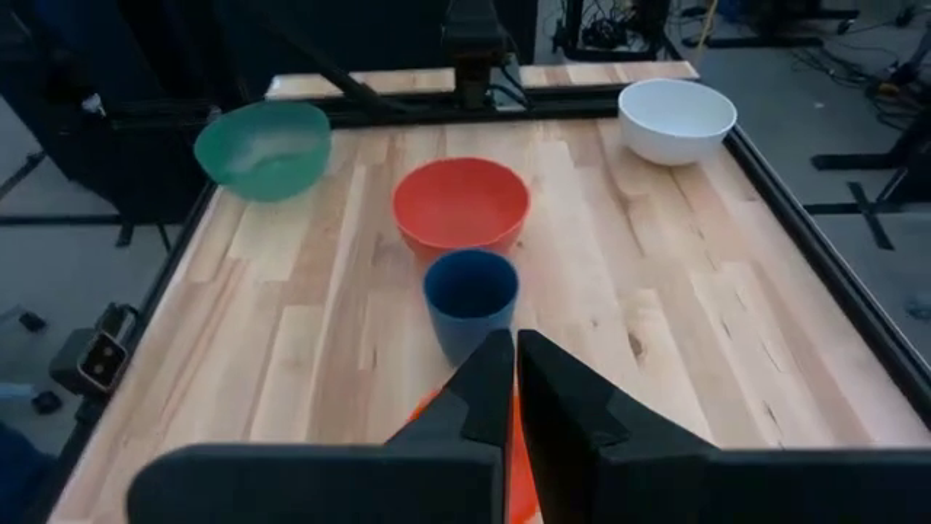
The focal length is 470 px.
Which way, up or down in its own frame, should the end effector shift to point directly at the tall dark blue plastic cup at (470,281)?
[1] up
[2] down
2

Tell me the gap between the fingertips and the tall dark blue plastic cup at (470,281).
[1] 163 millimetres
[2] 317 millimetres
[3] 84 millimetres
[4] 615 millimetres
2

